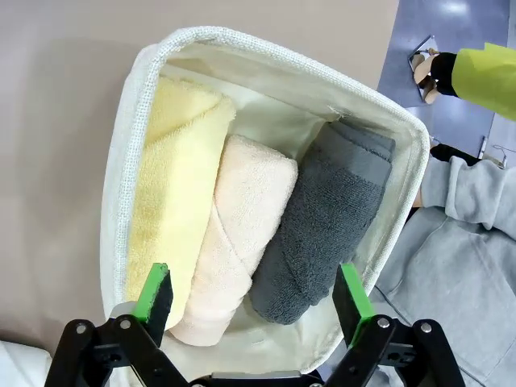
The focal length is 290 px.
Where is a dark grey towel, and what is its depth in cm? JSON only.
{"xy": [332, 205], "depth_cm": 23.3}
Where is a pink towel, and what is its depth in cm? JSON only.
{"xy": [256, 177], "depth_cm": 22.9}
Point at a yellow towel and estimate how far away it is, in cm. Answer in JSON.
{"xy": [190, 118], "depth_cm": 18.6}
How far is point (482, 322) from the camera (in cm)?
29.7
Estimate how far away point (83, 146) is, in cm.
22.7
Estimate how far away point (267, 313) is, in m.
0.280
